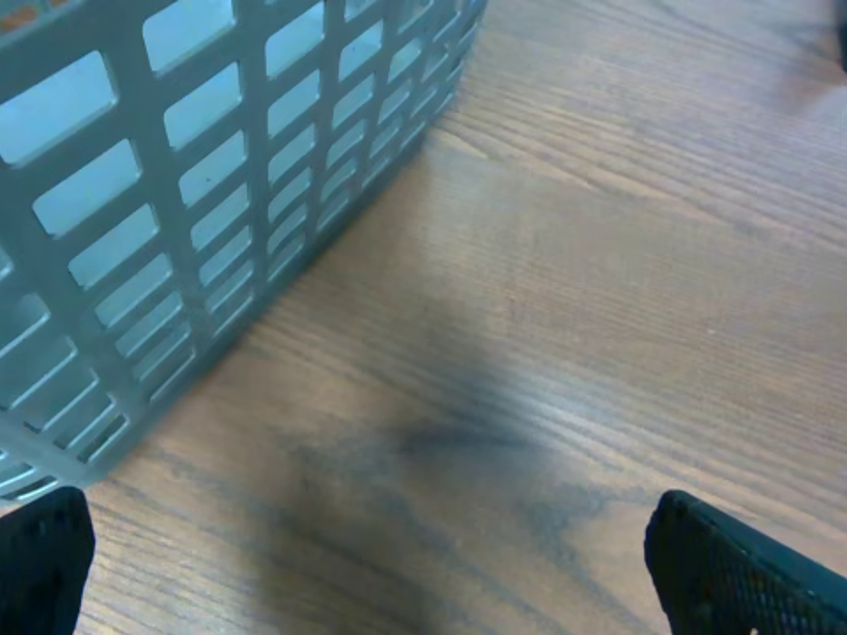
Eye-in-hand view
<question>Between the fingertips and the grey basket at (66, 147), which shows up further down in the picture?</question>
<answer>the fingertips</answer>
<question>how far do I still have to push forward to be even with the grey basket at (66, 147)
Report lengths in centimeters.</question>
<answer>4.7</answer>
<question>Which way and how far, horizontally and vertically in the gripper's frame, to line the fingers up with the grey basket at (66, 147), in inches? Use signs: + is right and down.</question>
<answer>[-2.3, -2.1]</answer>
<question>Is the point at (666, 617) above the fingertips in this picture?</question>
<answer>no</answer>
